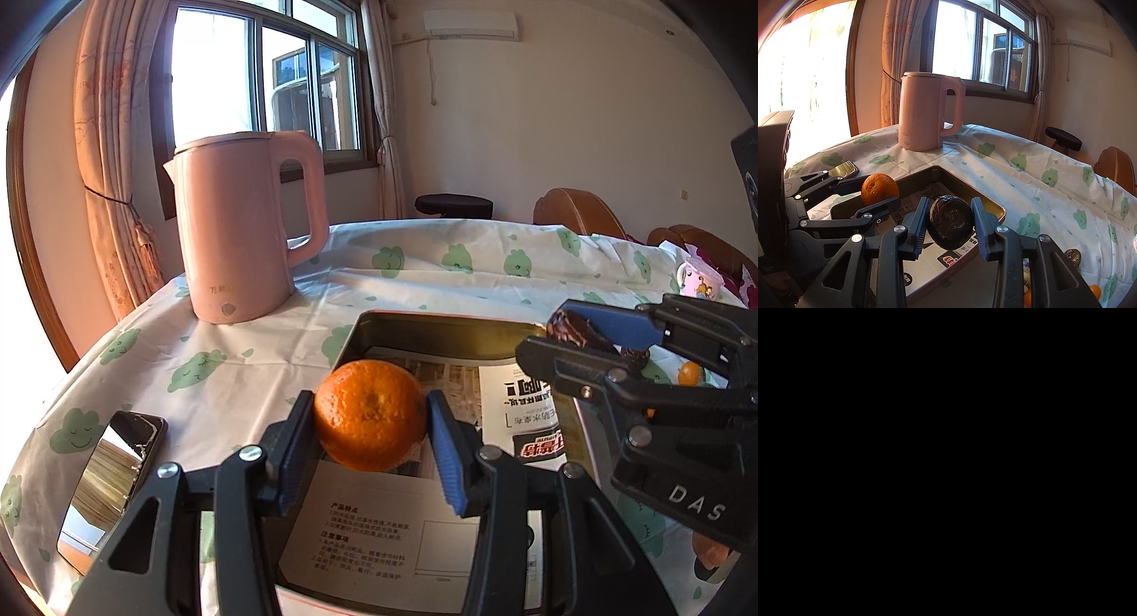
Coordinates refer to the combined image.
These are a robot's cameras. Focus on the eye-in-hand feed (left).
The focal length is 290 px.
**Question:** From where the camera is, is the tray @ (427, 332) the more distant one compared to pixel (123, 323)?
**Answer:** no

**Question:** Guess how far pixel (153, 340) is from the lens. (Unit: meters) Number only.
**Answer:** 0.263

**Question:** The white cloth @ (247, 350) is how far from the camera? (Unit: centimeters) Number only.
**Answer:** 26.6

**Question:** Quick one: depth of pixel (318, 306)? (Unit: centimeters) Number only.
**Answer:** 33.2

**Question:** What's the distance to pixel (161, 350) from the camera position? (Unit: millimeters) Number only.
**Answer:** 263

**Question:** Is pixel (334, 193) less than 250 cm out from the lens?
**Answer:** yes

